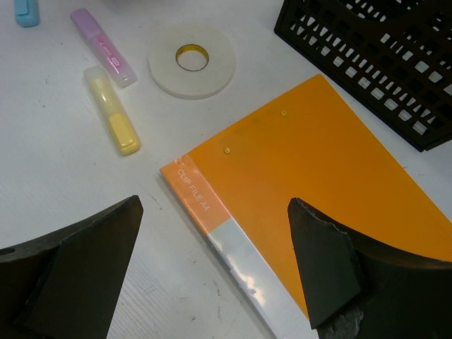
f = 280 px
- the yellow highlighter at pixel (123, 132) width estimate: 0.026 m.
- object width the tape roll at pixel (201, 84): 0.109 m.
